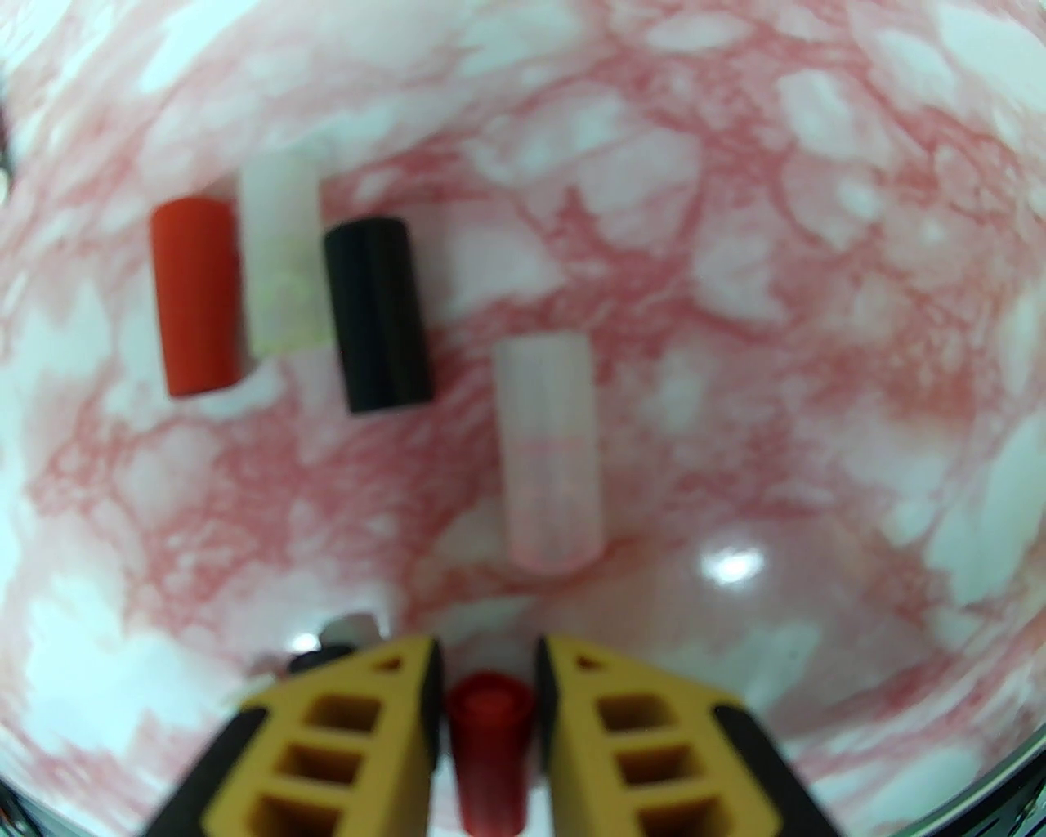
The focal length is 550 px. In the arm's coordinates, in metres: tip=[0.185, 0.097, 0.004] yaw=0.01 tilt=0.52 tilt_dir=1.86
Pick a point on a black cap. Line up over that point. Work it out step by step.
Black cap: pixel (376, 315)
Where the gripper would land: (507, 653)
Error right in the image ≈ -0.018 m
Error up in the image ≈ 0.061 m
Image right, in the arm's axes = (cos(yaw), sin(yaw)) = (cos(0.01), sin(0.01)) = (1.000, 0.010)
Image up, in the arm's axes = (-sin(yaw), cos(yaw)) = (-0.010, 1.000)
Move = error right × image right + error up × image up = -0.018 × (1.000, 0.010) + 0.061 × (-0.010, 1.000) = (-0.019, 0.061) m
New position = tip + move = (0.185, 0.097) + (-0.019, 0.061) = (0.166, 0.158) m
Length of the move = √((-0.019)² + 0.061²) = 0.064 m
Lined up before moving (within 0.02 m)? 0.064 ≥ 0.02, so no
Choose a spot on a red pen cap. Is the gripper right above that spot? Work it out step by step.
Red pen cap: pixel (491, 735)
Where the gripper would land: (507, 653)
Error right in the image ≈ -0.001 m
Error up in the image ≈ -0.013 m
Image right, in the arm's axes = (cos(yaw), sin(yaw)) = (cos(0.01), sin(0.01)) = (1.000, 0.010)
Image up, in the arm's axes = (-sin(yaw), cos(yaw)) = (-0.010, 1.000)
Move = error right × image right + error up × image up = -0.001 × (1.000, 0.010) + (-0.013) × (-0.010, 1.000) = (-0.001, -0.013) m
New position = tip + move = (0.185, 0.097) + (-0.001, -0.013) = (0.184, 0.084) m
Length of the move = √((-0.001)² + (-0.013)²) = 0.013 m
Lined up (within 0.02 m)? 0.013 < 0.02, so yes
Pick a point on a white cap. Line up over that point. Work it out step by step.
White cap: pixel (283, 253)
Where the gripper would land: (507, 653)
Error right in the image ≈ -0.037 m
Error up in the image ≈ 0.073 m
Image right, in the arm's axes = (cos(yaw), sin(yaw)) = (cos(0.01), sin(0.01)) = (1.000, 0.010)
Image up, in the arm's axes = (-sin(yaw), cos(yaw)) = (-0.010, 1.000)
Move = error right × image right + error up × image up = -0.037 × (1.000, 0.010) + 0.073 × (-0.010, 1.000) = (-0.038, 0.073) m
New position = tip + move = (0.185, 0.097) + (-0.038, 0.073) = (0.147, 0.170) m
Length of the move = √((-0.038)² + 0.073²) = 0.082 m
Lined up before moving (within 0.02 m)? 0.082 ≥ 0.02, so no
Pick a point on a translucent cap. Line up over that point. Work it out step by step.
Translucent cap: pixel (548, 449)
Where the gripper would land: (507, 653)
Error right in the image ≈ 0.007 m
Error up in the image ≈ 0.040 m
Image right, in the arm's axes = (cos(yaw), sin(yaw)) = (cos(0.01), sin(0.01)) = (1.000, 0.010)
Image up, in the arm's axes = (-sin(yaw), cos(yaw)) = (-0.010, 1.000)
Move = error right × image right + error up × image up = 0.007 × (1.000, 0.010) + 0.040 × (-0.010, 1.000) = (0.007, 0.040) m
New position = tip + move = (0.185, 0.097) + (0.007, 0.040) = (0.192, 0.137) m
Length of the move = √(0.007² + 0.040²) = 0.041 m
Lined up before moving (within 0.02 m)? 0.041 ≥ 0.02, so no
